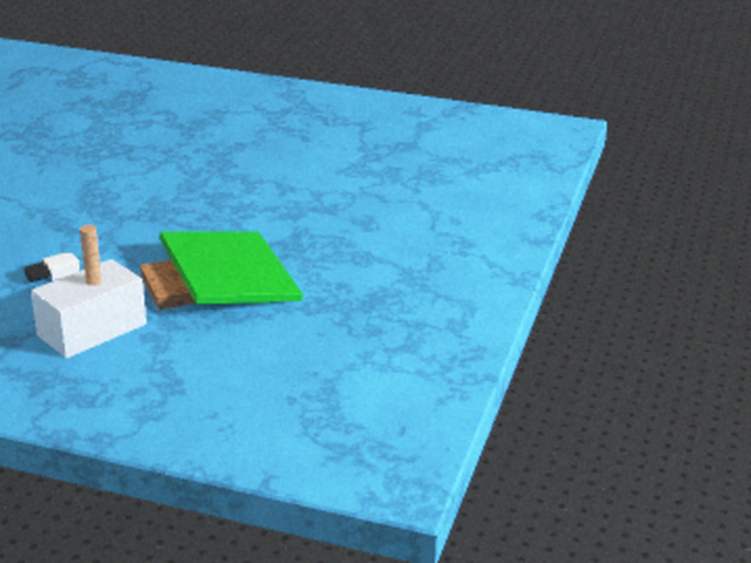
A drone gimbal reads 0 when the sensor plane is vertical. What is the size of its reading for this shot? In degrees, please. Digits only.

31

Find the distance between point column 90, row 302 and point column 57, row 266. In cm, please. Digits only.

10.9

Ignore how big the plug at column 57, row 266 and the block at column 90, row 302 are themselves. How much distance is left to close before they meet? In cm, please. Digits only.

5.8

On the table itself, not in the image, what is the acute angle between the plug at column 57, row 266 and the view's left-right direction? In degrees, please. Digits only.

34

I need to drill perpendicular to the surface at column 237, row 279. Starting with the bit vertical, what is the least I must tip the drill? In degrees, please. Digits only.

11

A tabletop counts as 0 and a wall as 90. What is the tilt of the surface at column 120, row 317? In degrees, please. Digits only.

90

